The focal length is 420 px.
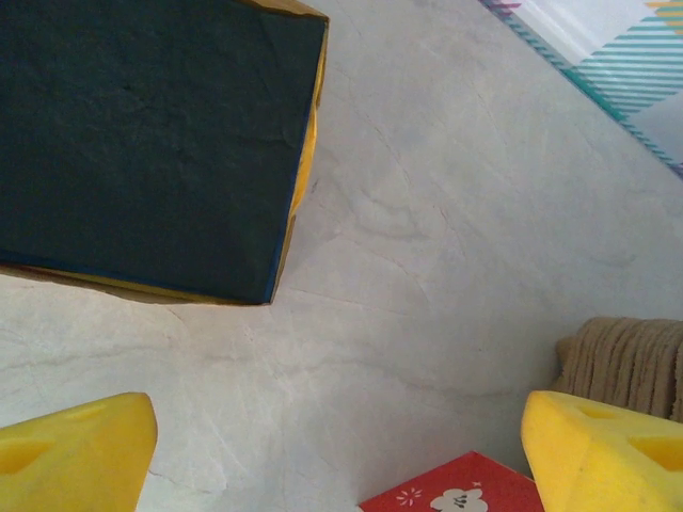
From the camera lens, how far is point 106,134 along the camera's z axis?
256mm

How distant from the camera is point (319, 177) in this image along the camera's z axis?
33.6cm

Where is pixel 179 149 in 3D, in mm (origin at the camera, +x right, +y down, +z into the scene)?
(-100, -69, 267)

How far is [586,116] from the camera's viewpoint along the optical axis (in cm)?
43.2

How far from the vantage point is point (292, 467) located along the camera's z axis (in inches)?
11.93

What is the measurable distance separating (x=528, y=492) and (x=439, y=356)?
112 millimetres

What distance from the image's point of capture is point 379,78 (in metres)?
0.363

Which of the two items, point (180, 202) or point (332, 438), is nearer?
point (180, 202)

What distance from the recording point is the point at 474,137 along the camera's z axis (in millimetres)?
386

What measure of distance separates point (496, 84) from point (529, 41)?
78mm

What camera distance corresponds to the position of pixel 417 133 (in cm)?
36.8

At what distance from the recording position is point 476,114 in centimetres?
39.0

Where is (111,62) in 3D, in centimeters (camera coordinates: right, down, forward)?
(-14.1, -12.3, 26.1)

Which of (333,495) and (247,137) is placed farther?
(333,495)

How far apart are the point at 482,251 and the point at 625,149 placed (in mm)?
221

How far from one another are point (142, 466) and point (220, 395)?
0.216 meters

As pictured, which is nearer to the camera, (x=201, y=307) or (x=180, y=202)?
(x=180, y=202)
